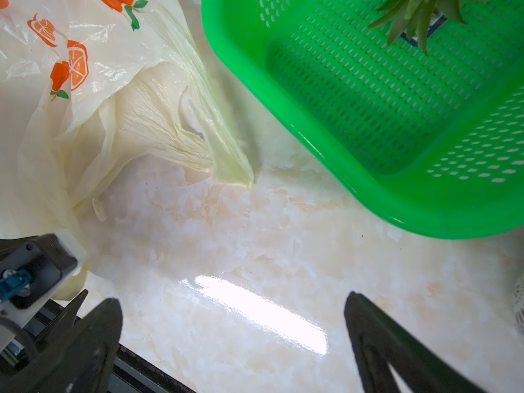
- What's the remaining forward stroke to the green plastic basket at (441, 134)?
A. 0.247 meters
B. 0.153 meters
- B. 0.153 meters
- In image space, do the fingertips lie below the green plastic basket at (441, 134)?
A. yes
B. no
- A. yes
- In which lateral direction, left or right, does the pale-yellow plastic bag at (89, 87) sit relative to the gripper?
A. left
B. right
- A. left
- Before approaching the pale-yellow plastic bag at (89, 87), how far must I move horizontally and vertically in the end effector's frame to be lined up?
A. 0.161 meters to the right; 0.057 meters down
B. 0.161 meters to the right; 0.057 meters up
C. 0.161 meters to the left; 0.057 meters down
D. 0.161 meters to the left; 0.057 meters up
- D. 0.161 meters to the left; 0.057 meters up
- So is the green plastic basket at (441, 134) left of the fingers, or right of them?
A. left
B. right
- B. right
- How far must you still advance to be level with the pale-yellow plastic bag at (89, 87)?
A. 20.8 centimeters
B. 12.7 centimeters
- A. 20.8 centimeters
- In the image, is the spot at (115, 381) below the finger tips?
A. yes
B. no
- A. yes
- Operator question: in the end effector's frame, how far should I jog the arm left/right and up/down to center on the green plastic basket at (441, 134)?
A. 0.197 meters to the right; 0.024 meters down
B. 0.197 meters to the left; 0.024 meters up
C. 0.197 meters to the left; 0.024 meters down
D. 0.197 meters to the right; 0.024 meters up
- D. 0.197 meters to the right; 0.024 meters up
